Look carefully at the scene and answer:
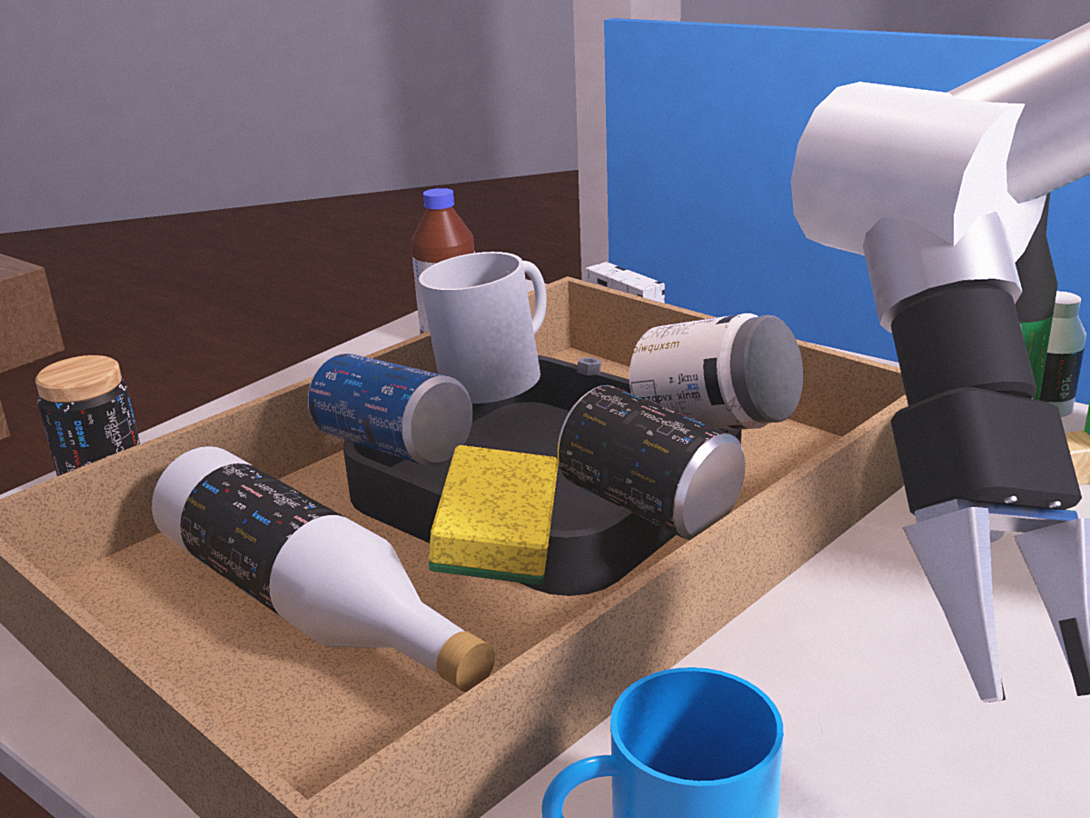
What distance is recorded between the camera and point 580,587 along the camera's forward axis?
2.494 ft

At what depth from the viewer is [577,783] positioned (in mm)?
525

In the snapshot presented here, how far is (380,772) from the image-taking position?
20.66 inches

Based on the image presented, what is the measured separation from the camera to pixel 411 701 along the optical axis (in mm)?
673

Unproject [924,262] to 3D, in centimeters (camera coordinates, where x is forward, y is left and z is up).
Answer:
(51.5, -17.4, 6.7)

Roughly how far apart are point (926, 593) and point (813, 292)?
702mm

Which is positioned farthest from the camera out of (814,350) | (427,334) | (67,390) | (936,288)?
(427,334)

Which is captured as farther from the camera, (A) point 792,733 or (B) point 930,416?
(A) point 792,733

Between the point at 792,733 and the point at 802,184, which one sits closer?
the point at 802,184

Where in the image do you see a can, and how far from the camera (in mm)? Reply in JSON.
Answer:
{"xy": [651, 461], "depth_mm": 717}

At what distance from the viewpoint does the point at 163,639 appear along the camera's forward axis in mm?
739

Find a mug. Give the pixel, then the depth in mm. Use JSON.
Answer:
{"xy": [485, 323], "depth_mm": 894}

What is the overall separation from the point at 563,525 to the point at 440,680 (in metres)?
0.185

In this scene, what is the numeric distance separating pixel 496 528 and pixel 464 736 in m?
0.159

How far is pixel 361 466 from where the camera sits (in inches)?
33.42

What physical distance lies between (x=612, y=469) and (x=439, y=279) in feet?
0.958

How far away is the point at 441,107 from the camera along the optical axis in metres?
4.183

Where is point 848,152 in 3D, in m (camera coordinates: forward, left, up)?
(0.541, -0.146, 0.123)

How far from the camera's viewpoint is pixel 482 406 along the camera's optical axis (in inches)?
39.60
